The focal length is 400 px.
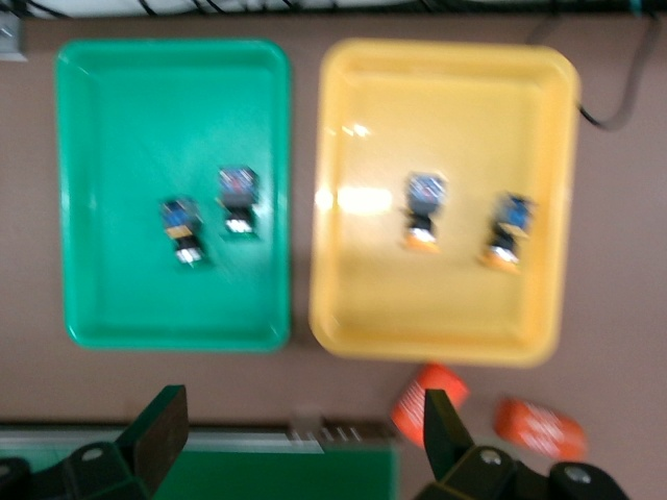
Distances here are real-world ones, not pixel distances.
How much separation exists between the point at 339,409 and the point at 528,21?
1.593ft

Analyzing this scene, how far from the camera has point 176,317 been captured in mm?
467

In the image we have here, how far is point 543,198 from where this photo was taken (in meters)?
0.436

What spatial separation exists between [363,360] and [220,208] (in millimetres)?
239

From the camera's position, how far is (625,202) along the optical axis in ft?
1.466

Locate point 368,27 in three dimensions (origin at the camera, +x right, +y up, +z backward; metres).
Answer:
(0.035, 0.247, -0.441)

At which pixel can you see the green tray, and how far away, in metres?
[126,303], 0.467 metres

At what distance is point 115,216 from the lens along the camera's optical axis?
46.1 centimetres

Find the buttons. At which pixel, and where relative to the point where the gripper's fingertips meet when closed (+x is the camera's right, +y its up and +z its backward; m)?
[182,229], offset (-0.151, 0.083, -0.261)

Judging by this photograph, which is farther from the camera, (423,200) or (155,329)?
(155,329)

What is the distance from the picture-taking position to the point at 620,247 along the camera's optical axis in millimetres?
450

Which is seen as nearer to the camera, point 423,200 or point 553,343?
point 423,200

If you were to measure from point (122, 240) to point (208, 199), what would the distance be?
0.368ft

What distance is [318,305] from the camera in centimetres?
43.7

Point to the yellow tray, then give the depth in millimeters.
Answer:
(449, 322), 461 millimeters

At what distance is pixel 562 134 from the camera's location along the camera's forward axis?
1.367ft

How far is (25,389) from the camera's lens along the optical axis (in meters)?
0.479

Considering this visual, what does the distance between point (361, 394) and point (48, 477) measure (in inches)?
15.59

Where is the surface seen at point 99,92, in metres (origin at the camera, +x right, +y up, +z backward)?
(-0.267, 0.180, -0.451)
